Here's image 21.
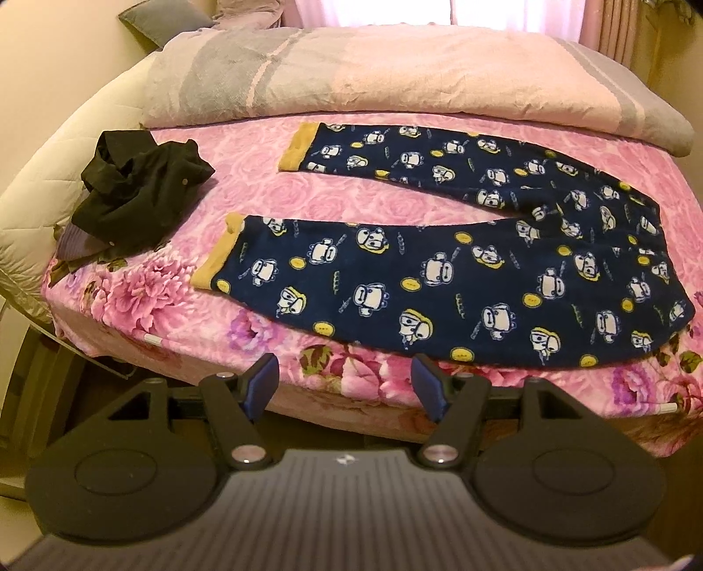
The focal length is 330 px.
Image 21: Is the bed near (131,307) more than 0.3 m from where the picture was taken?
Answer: Yes.
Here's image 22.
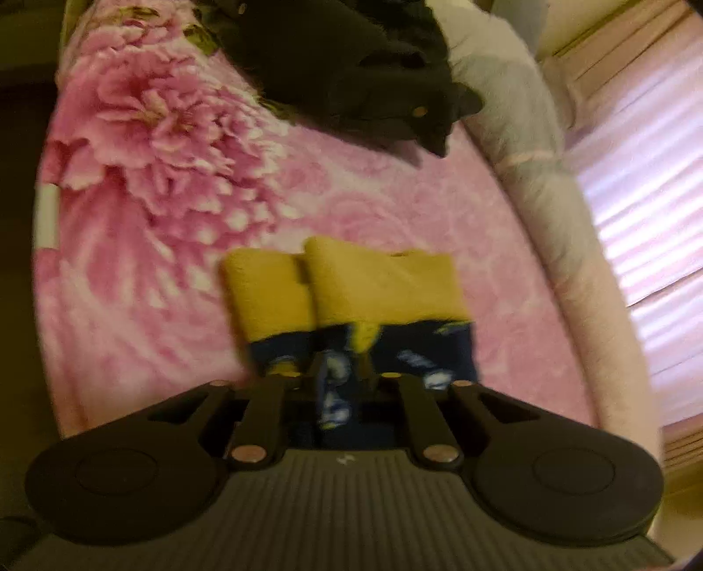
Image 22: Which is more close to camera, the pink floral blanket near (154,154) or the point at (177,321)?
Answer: The point at (177,321).
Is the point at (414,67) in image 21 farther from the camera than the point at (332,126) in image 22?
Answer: Yes.
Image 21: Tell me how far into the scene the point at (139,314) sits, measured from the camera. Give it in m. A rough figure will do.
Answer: 0.56 m.
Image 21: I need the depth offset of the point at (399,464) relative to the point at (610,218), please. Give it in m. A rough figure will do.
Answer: -0.42 m.
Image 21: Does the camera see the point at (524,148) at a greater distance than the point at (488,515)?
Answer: Yes.
